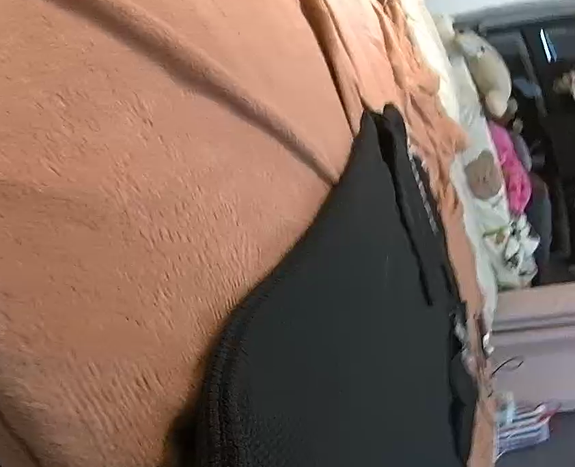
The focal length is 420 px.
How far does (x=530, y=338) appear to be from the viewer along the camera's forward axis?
1.711 meters

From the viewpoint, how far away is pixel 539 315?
1.656 metres

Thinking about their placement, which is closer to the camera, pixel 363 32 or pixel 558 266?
pixel 363 32

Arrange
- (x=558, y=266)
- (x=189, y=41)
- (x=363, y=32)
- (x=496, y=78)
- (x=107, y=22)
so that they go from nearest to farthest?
(x=107, y=22) < (x=189, y=41) < (x=363, y=32) < (x=496, y=78) < (x=558, y=266)

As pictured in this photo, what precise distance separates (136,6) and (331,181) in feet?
0.521

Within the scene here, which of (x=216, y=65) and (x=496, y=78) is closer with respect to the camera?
(x=216, y=65)

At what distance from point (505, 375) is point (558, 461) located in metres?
0.538

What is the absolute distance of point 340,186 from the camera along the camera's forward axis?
252 millimetres

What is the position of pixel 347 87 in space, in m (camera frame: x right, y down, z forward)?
(0.057, -0.133, 0.361)

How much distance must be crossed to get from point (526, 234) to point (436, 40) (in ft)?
3.472

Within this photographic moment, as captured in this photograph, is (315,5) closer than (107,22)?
No

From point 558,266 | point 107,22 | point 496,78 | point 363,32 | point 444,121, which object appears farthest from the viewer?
point 558,266

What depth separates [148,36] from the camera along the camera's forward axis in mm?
121

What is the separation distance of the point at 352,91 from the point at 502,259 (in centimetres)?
162.4

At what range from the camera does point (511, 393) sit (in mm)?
1790

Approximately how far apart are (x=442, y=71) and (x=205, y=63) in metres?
1.026

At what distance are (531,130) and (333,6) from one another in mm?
1945

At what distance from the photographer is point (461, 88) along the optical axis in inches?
60.47

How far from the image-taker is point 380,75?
583mm

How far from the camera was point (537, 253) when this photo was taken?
6.076 feet

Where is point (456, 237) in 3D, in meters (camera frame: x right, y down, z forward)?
(0.327, -0.007, 0.772)

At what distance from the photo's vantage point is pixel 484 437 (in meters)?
0.812

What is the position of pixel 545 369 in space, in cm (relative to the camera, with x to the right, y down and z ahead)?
(129.8, 55.3, 171.4)
